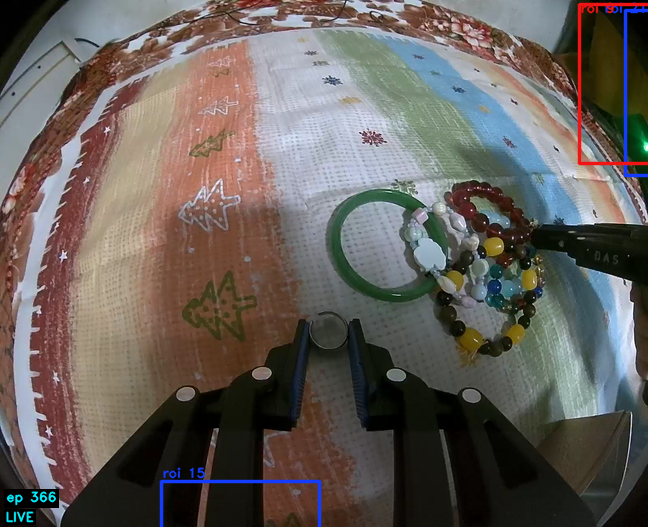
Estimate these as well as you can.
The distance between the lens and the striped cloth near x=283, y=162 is 17 centimeters.
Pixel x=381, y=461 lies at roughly 10 centimeters from the camera.
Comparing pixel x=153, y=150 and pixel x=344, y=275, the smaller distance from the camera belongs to pixel x=344, y=275.
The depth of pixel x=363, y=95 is 22 centimeters.
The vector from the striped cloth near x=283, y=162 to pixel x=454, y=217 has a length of 12 centimeters.
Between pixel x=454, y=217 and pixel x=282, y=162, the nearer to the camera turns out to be pixel x=454, y=217.
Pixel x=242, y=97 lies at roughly 20 centimeters from the camera.
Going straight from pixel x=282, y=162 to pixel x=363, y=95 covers 14 centimeters.
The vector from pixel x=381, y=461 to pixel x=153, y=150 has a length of 29 centimeters.
